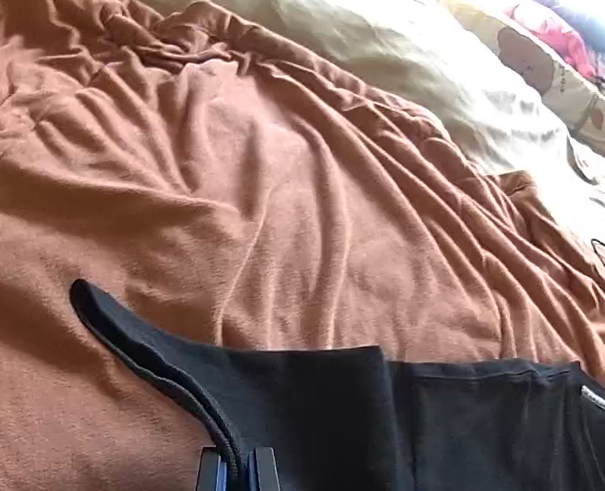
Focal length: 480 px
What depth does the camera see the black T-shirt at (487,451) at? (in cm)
27.3

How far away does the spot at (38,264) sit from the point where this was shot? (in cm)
23.0

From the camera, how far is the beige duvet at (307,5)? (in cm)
56.6

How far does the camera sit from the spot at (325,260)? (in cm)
31.3

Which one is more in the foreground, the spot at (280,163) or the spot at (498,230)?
spot at (280,163)

